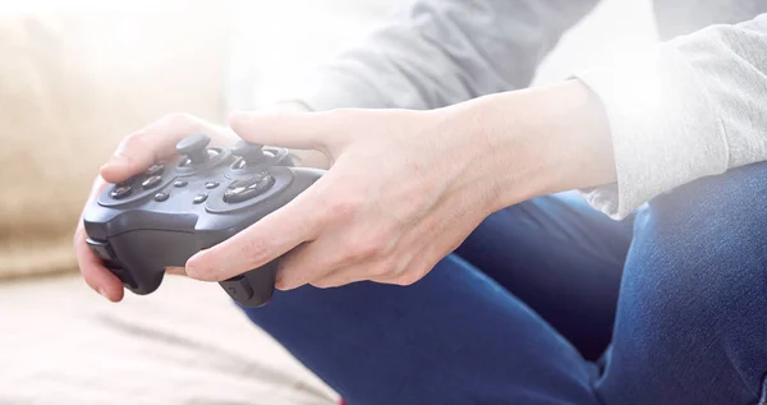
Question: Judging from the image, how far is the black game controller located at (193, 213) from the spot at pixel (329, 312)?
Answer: 0.155 meters

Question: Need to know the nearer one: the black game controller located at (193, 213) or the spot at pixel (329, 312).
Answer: the black game controller located at (193, 213)

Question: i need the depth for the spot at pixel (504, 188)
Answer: 0.617 meters

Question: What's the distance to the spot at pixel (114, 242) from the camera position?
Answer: 0.639 meters

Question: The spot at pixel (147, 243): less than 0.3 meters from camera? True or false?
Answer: false

